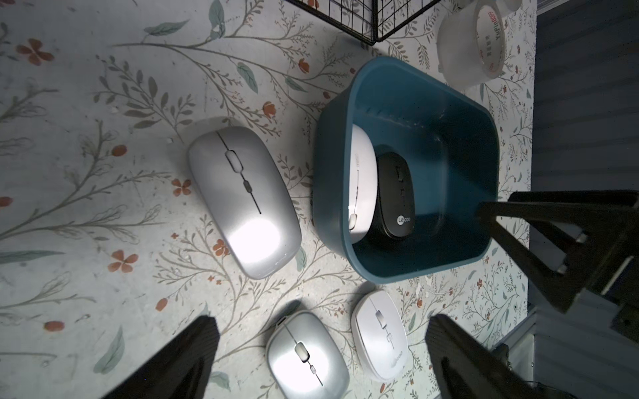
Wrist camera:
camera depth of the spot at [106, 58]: 5.2 inches
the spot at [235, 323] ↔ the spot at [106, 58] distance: 7.3 inches
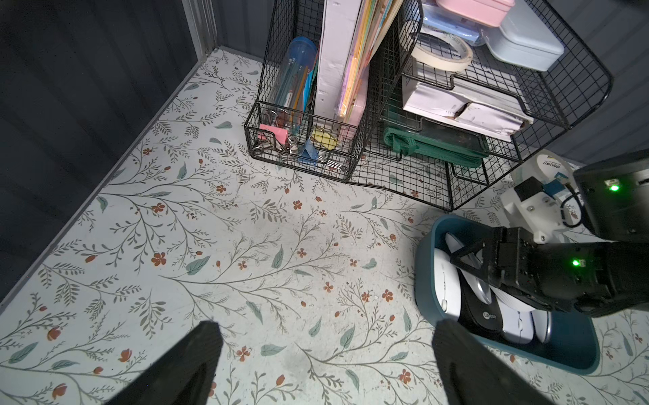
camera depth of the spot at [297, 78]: 18.7 inches
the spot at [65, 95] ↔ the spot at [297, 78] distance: 14.1 inches
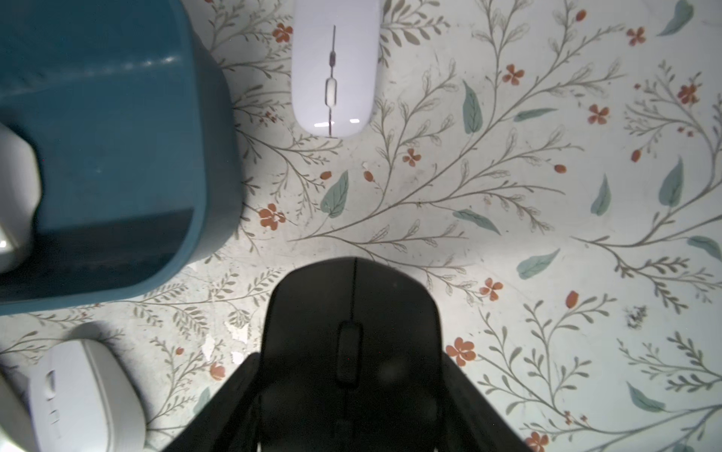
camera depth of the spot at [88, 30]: 6.2 inches
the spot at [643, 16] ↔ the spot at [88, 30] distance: 14.5 inches
